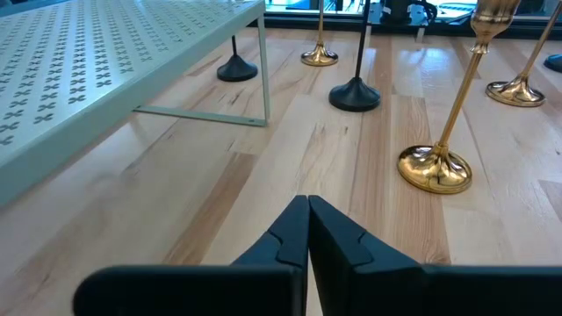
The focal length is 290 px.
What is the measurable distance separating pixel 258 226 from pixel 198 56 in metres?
0.142

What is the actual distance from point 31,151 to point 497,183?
345mm

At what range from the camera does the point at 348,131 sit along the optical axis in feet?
1.144

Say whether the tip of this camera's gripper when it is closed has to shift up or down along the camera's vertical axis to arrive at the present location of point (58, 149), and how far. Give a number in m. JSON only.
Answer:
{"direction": "up", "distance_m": 0.024}

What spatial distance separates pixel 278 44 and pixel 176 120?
1.082 feet

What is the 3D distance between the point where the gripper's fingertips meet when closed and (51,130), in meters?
0.106

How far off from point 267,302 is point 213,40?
203 millimetres

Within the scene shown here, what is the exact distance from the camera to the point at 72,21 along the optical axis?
0.247 m

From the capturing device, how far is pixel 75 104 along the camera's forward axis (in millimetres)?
124

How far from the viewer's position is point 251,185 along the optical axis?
283 millimetres

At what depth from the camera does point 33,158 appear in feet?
0.353

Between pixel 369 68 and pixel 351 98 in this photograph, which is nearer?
pixel 351 98

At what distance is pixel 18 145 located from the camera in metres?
0.103

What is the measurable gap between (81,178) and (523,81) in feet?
1.860

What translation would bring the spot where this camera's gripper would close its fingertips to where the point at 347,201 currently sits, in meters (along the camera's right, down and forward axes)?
(0.049, 0.019, 0.153)

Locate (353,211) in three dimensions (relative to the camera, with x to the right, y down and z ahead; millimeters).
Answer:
(63, 46, 252)

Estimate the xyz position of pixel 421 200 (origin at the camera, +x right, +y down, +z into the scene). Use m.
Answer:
(0.127, 0.037, 0.259)

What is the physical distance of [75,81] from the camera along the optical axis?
144mm

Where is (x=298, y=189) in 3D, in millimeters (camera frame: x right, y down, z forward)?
(15, 28, 277)

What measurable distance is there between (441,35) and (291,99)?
0.431 meters

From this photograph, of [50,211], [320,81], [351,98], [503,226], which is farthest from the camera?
[320,81]

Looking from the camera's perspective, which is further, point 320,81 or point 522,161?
point 320,81

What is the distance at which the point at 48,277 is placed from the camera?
214 mm

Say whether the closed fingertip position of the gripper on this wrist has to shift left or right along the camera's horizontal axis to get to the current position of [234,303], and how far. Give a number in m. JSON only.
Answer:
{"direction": "left", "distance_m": 0.016}

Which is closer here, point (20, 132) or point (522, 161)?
point (20, 132)

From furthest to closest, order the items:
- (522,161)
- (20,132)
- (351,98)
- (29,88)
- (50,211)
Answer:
(351,98) > (522,161) > (50,211) > (29,88) > (20,132)

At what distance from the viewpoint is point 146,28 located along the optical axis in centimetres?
21.5
